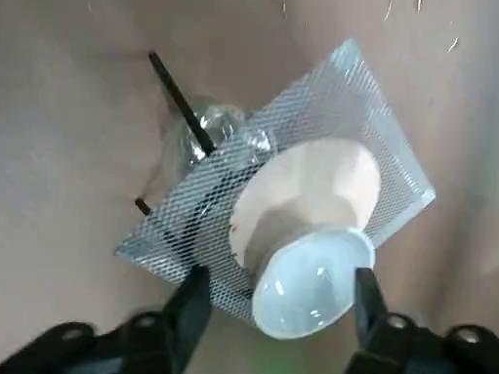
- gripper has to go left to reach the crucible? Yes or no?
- no
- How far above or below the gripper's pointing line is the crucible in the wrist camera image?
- Nudge it 0.7 cm up.
